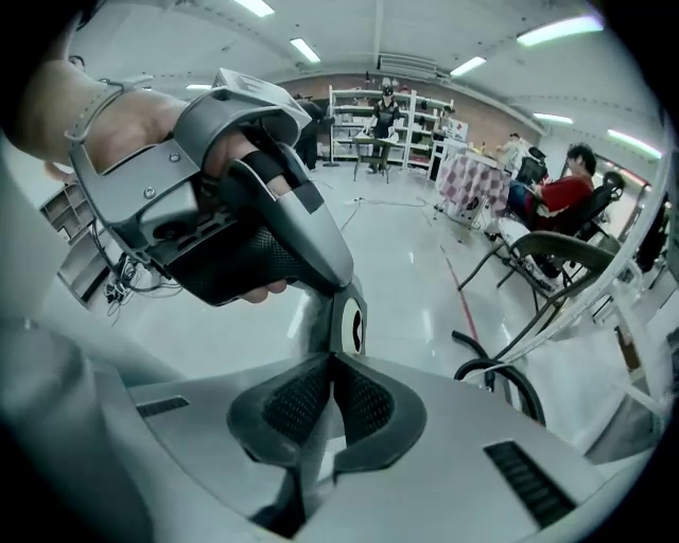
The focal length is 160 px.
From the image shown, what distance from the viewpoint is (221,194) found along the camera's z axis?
9.5 centimetres

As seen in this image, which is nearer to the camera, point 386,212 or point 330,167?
point 386,212

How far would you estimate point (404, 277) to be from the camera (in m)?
0.88

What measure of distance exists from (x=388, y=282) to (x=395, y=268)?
12.5 centimetres

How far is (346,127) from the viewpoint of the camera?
2919mm

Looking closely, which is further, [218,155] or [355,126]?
[355,126]

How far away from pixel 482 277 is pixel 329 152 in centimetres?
385.2

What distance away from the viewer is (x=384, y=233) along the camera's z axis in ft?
3.92

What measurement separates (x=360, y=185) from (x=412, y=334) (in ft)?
6.72

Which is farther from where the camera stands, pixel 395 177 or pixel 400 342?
pixel 395 177

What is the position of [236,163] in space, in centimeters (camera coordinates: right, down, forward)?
(-6.6, -6.8, 8.2)

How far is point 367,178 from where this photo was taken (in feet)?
7.69

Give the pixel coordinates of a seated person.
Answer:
[558,196]

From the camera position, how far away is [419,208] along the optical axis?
1.59 metres

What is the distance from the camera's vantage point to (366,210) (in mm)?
1488

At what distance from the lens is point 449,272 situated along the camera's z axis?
0.91m

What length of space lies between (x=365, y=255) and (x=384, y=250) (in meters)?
0.14

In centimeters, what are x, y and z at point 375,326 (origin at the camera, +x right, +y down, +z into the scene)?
(16.3, 25.9, 67.4)
